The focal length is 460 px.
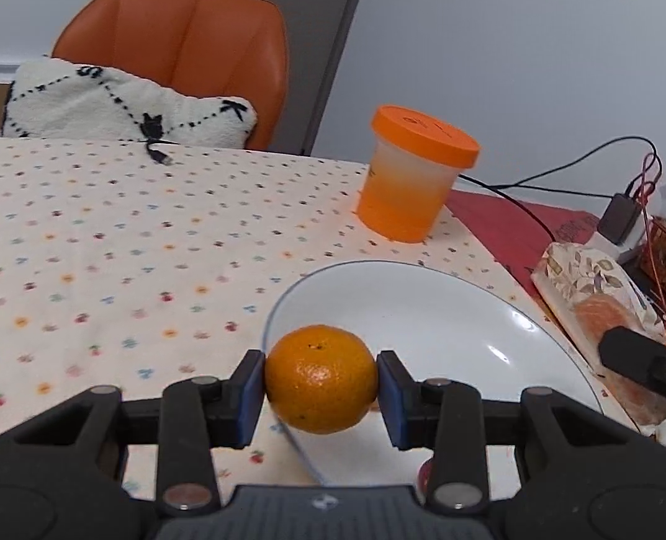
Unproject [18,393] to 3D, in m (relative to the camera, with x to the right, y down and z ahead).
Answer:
(-0.150, 0.061, 0.179)

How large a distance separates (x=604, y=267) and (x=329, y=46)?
156.3 cm

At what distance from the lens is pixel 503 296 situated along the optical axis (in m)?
0.390

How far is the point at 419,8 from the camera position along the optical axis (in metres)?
1.259

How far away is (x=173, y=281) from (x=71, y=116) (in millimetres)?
562

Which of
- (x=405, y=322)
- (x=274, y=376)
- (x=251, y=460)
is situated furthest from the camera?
(x=405, y=322)

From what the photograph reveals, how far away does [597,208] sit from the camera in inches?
32.29

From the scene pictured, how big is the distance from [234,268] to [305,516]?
26.8 cm

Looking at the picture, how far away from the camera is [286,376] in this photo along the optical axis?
134mm

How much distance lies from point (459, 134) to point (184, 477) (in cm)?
41.0

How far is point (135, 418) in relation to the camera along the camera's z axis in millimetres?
93

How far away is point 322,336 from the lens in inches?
5.58

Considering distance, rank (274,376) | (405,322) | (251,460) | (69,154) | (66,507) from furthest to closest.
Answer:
(69,154), (405,322), (251,460), (274,376), (66,507)

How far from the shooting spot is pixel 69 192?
32.8 cm

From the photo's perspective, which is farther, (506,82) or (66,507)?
(506,82)

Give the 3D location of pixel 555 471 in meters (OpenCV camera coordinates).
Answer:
(0.035, 0.032, 0.062)

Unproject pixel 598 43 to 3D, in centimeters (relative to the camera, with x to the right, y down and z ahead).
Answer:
(55.9, -46.8, 76.6)

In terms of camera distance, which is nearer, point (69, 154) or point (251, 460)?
point (251, 460)

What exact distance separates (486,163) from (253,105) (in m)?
0.608

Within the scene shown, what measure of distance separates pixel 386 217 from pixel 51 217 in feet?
0.934

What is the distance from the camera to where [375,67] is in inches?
58.28

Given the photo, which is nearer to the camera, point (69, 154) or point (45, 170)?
point (45, 170)

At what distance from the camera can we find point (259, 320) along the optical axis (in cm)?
28.0
